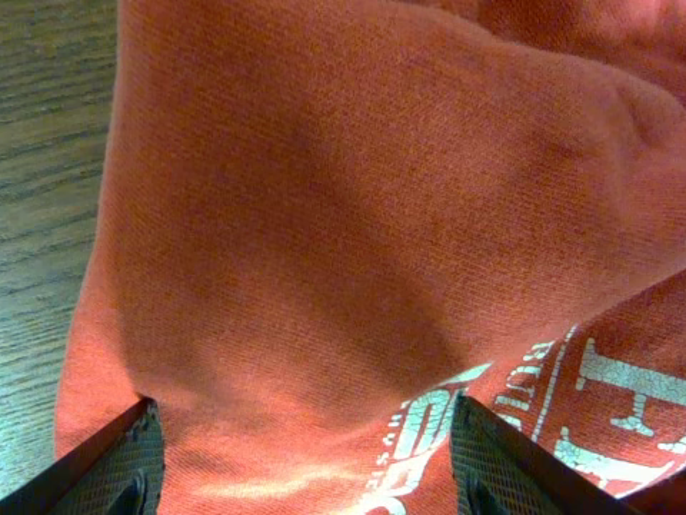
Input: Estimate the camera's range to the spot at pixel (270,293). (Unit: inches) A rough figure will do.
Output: Estimated at 3 in.
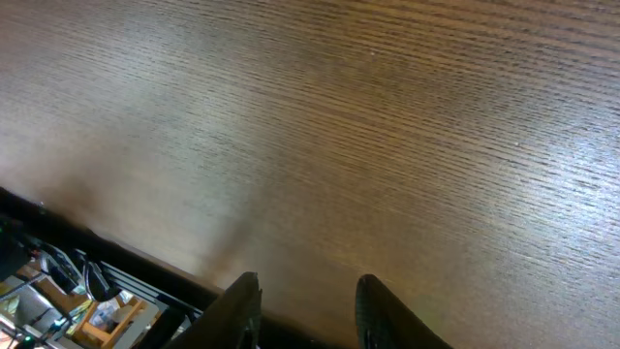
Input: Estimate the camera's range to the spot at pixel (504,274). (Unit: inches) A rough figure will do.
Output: Estimated at 6 in.
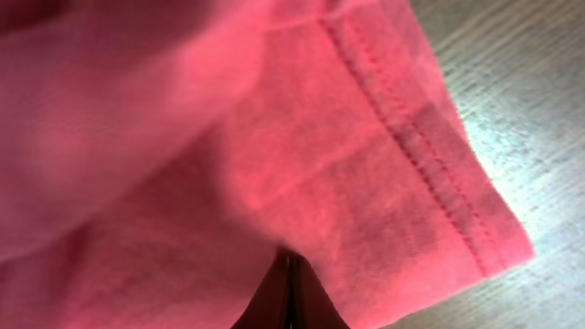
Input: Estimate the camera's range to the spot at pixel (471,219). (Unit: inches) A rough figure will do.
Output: Estimated at 4 in.
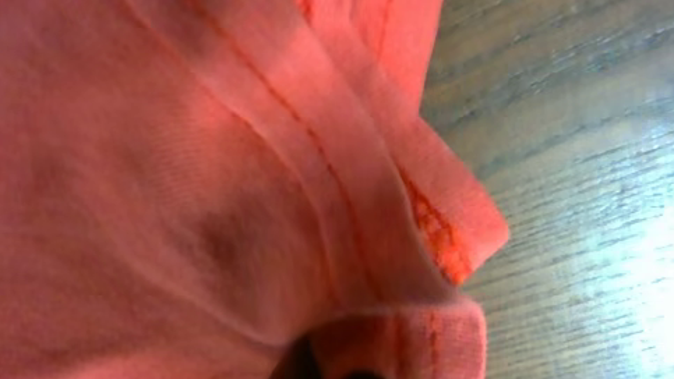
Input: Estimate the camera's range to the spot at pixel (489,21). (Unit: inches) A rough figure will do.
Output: Estimated at 3 in.
